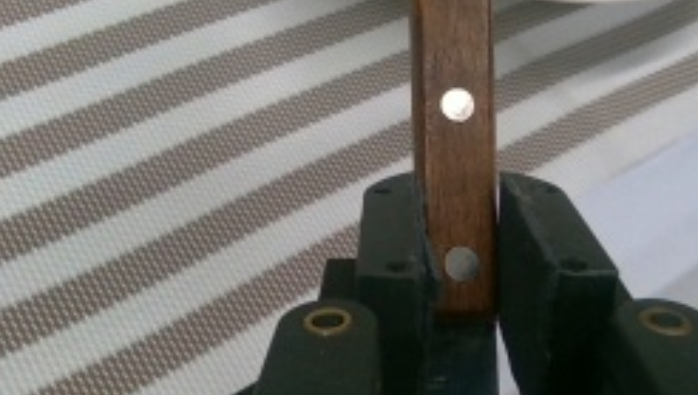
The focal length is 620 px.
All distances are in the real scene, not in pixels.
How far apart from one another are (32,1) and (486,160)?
0.161m

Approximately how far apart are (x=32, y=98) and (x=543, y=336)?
0.534ft

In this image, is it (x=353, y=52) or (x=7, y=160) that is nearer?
(x=7, y=160)

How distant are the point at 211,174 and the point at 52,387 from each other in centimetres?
6.8

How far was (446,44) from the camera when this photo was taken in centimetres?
10.0

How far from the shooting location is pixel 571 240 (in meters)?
0.079

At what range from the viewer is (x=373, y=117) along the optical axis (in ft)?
0.642

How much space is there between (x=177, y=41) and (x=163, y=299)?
0.081m

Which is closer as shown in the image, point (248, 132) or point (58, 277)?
point (58, 277)

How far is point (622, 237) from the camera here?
0.193 meters

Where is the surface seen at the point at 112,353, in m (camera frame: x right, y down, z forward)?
(-0.060, 0.040, 0.159)

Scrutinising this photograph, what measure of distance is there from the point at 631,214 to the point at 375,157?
0.286 ft

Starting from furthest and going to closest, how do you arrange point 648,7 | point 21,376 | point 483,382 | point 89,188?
point 648,7 → point 89,188 → point 21,376 → point 483,382

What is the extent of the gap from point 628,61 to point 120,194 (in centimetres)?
17.9

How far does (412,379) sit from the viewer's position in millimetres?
75

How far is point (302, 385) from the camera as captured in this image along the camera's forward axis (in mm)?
61

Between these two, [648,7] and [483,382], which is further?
[648,7]

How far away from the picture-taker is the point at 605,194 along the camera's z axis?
198mm

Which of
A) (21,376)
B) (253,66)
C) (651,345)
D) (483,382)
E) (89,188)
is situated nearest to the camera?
(651,345)

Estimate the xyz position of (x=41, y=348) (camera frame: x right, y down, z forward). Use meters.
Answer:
(-0.076, 0.038, 0.158)

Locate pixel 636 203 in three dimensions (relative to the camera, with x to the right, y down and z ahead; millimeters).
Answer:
(97, 2, 199)

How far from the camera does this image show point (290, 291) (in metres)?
0.172

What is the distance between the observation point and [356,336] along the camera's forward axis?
0.224ft
